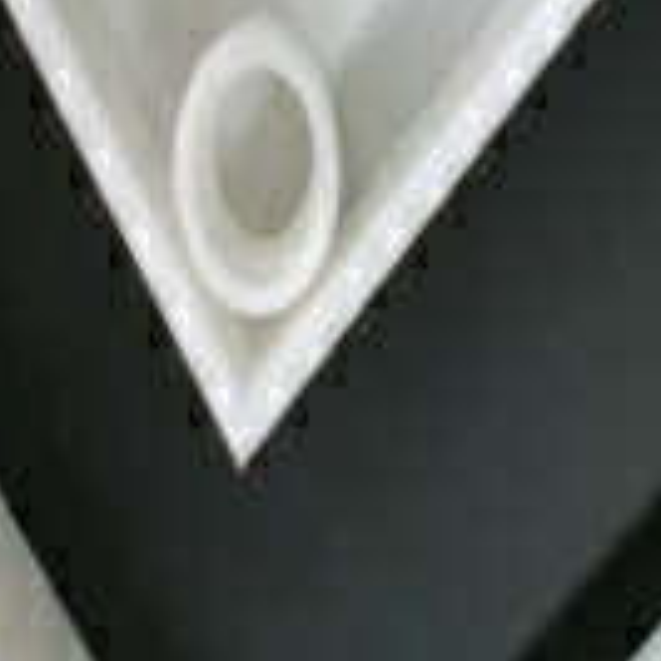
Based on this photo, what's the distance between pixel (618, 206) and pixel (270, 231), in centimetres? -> 8.3
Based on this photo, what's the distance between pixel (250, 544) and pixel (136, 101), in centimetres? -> 6.7
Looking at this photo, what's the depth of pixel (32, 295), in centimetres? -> 18.8
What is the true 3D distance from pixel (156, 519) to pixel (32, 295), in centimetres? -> 4.2
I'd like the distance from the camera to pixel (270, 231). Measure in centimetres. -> 18.8
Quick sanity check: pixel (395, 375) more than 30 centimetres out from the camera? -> No
